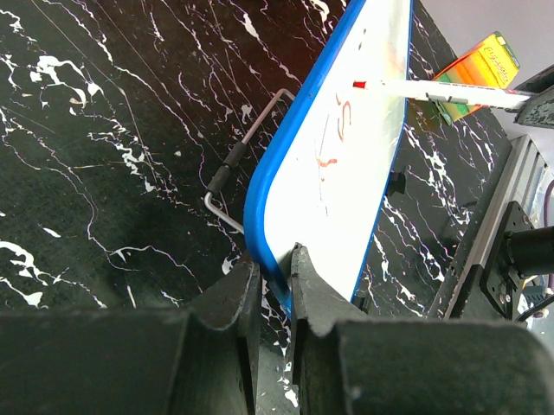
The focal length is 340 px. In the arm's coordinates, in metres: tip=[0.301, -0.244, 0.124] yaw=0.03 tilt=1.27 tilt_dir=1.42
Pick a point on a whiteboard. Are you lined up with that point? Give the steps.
Whiteboard: pixel (318, 186)
Where the gripper would land, going straight down: (273, 254)
Error right in the image ≈ 0.014 m
Error up in the image ≈ 0.031 m
Image right, in the arm's axes = (cos(yaw), sin(yaw)) = (cos(0.03), sin(0.03)) = (1.000, 0.030)
Image up, in the arm's axes = (-sin(yaw), cos(yaw)) = (-0.030, 1.000)
Move = error right × image right + error up × image up = 0.014 × (1.000, 0.030) + 0.031 × (-0.030, 1.000) = (0.013, 0.031) m
Goal = tip + move = (0.301, -0.244) + (0.013, 0.031) = (0.314, -0.213) m
Length of the move = √(0.013² + 0.031²) = 0.034 m
Lined up (within 0.02 m)? 0.034 ≥ 0.02, so no
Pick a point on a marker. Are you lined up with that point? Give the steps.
Marker: pixel (508, 99)
Where the gripper would land, going straight down: (273, 254)
Error right in the image ≈ 0.108 m
Error up in the image ≈ 0.086 m
Image right, in the arm's axes = (cos(yaw), sin(yaw)) = (cos(0.03), sin(0.03)) = (1.000, 0.030)
Image up, in the arm's axes = (-sin(yaw), cos(yaw)) = (-0.030, 1.000)
Move = error right × image right + error up × image up = 0.108 × (1.000, 0.030) + 0.086 × (-0.030, 1.000) = (0.105, 0.089) m
Goal = tip + move = (0.301, -0.244) + (0.105, 0.089) = (0.406, -0.155) m
Length of the move = √(0.105² + 0.089²) = 0.138 m
Lined up (within 0.02 m)? 0.138 ≥ 0.02, so no
